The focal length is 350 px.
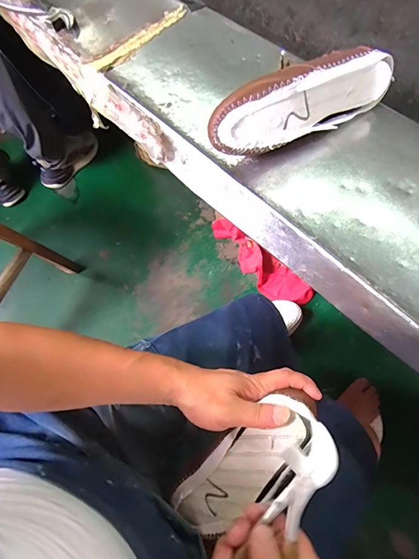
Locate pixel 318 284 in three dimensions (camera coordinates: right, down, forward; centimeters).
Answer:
(12.3, 0.6, 40.1)

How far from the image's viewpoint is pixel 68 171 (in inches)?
50.10

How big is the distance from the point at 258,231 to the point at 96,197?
3.319ft

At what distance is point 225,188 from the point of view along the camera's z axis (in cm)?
43.4

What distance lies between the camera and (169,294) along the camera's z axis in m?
1.109

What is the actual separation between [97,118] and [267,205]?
37.3 cm

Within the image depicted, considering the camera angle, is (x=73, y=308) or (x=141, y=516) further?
(x=73, y=308)

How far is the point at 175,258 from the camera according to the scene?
114.0 centimetres

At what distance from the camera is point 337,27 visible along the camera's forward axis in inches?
22.71

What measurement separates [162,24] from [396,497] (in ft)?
3.652

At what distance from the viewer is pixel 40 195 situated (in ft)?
4.226

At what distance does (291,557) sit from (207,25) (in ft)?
2.236

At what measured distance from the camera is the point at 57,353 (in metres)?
0.350

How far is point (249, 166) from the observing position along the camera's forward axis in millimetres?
443

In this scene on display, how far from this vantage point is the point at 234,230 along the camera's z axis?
1.107 m

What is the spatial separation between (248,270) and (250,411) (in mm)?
771

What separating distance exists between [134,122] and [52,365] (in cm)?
36.1

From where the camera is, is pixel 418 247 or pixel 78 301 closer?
pixel 418 247

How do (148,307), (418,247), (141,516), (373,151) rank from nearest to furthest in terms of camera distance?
(141,516)
(418,247)
(373,151)
(148,307)

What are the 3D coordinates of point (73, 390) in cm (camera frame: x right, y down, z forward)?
(-13.9, 11.4, 36.1)

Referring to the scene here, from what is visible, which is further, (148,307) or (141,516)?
(148,307)

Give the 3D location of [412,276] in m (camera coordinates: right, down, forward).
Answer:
(0.211, -0.003, 0.367)

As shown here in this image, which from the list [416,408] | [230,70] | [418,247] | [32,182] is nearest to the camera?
[418,247]
